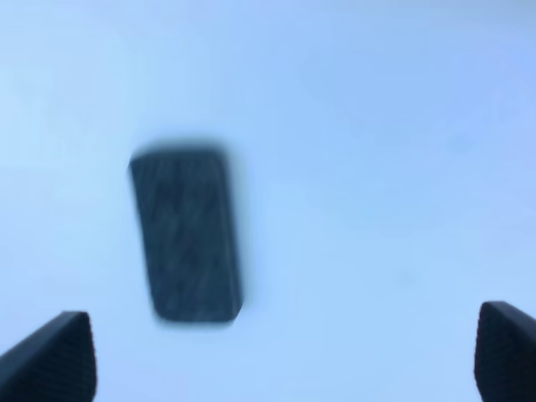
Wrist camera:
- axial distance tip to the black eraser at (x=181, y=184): 17 centimeters
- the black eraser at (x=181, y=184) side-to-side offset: left 5 centimeters
